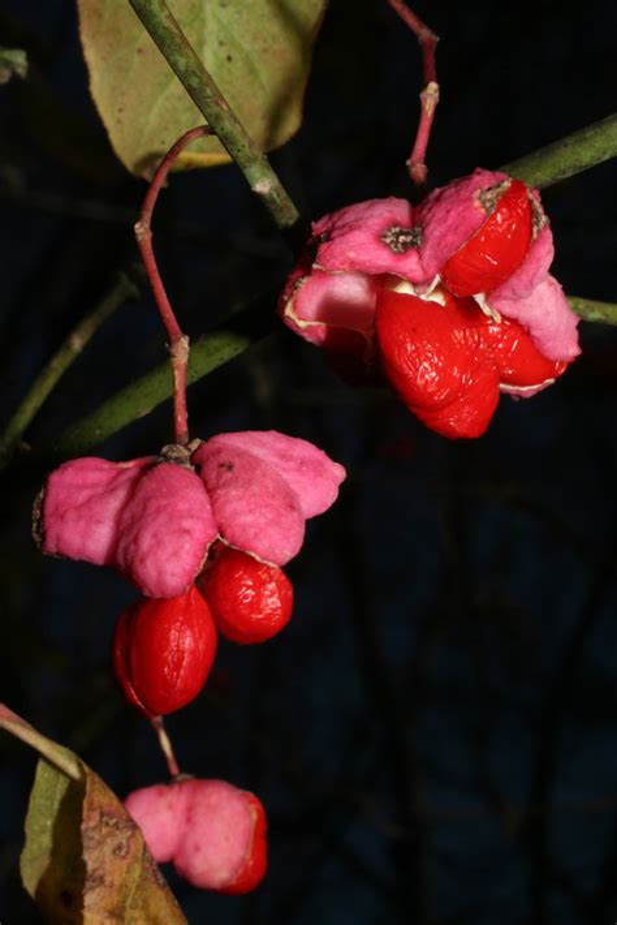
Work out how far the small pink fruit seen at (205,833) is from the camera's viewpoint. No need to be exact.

The small pink fruit seen at (205,833) sits about 94 millimeters away.

